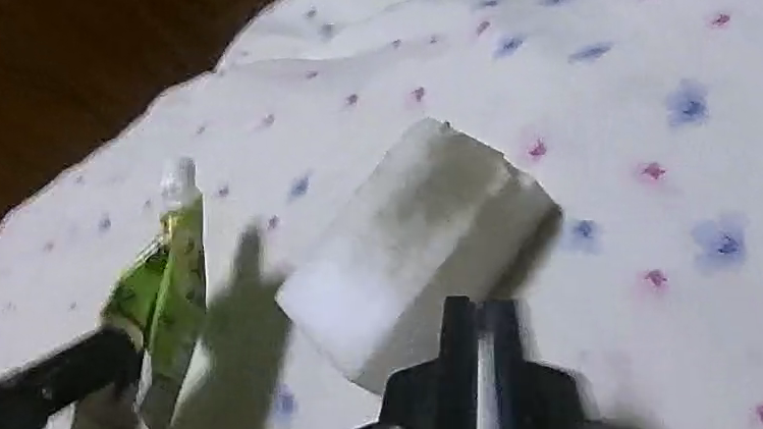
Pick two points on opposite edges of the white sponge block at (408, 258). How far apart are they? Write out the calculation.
Real span ≈ 7.8 cm
Endpoints: (329, 358), (495, 150)
Apparent span = √((495 - 329)² + (358 - 150)²) = 266 px
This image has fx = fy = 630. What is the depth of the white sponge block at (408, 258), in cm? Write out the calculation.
Depth = focal length × real span / apparent span = 630 × 7.8 / 266 = 18.5 cm
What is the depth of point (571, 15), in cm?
24.0
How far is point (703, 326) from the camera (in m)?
0.147
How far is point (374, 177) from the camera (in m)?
0.193
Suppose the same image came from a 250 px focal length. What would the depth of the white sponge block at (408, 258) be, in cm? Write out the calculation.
Depth = focal length × real span / apparent span = 250 × 7.8 / 266 = 7.3 cm
